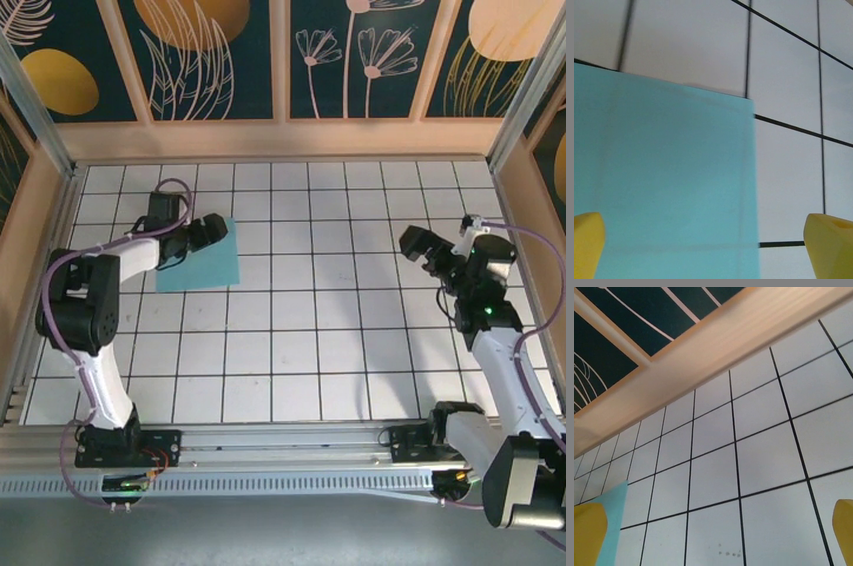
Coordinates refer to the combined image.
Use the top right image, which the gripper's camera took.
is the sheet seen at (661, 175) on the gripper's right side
No
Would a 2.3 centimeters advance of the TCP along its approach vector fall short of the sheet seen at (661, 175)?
Yes
